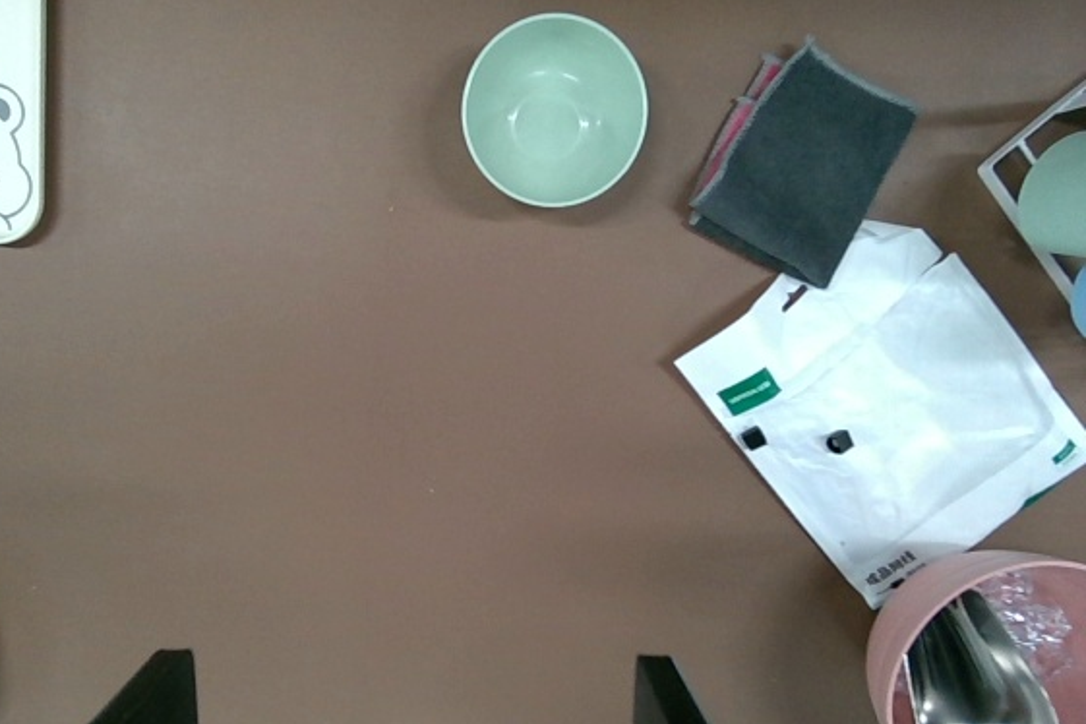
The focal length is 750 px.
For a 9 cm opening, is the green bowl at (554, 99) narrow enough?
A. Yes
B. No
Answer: B
